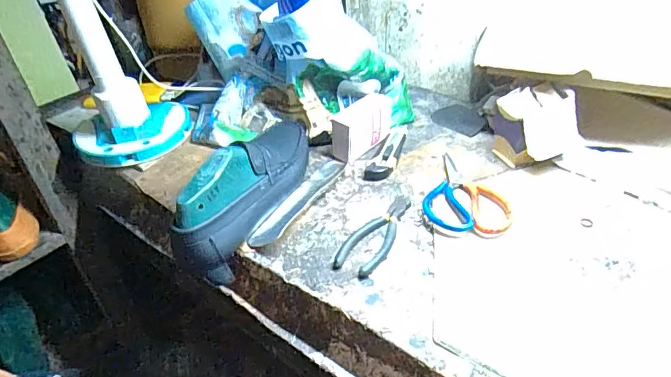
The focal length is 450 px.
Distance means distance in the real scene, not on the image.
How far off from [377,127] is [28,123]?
1.743ft

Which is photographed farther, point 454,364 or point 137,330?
point 137,330

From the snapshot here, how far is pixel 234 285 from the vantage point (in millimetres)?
547

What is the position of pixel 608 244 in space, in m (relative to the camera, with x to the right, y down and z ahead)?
(0.296, 0.060, 0.491)

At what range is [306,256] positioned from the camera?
0.52m

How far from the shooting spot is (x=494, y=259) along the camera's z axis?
490 mm

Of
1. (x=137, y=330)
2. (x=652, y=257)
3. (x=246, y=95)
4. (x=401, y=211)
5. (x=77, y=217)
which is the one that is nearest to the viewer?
(x=652, y=257)

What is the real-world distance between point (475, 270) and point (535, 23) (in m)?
0.61

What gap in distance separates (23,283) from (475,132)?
0.86 m

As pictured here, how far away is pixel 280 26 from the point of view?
600 millimetres

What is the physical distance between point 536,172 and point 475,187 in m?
0.10

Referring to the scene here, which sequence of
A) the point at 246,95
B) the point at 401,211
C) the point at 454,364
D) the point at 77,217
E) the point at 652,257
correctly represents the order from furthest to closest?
the point at 77,217 > the point at 246,95 > the point at 401,211 > the point at 652,257 > the point at 454,364

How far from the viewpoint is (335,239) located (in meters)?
0.54

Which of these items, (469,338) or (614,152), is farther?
(614,152)

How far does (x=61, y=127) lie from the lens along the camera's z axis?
81.7 cm

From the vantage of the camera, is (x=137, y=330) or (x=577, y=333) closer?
(x=577, y=333)

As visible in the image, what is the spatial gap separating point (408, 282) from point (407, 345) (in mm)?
78

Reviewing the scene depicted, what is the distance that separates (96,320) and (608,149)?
956 mm

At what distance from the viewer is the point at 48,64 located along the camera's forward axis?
0.98 metres

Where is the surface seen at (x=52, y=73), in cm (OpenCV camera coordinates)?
(-61.5, -24.9, 98.3)

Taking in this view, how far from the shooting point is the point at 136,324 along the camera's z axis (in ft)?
3.04

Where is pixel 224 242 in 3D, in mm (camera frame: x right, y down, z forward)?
(-126, 61, 513)

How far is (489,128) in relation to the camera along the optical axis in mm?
725
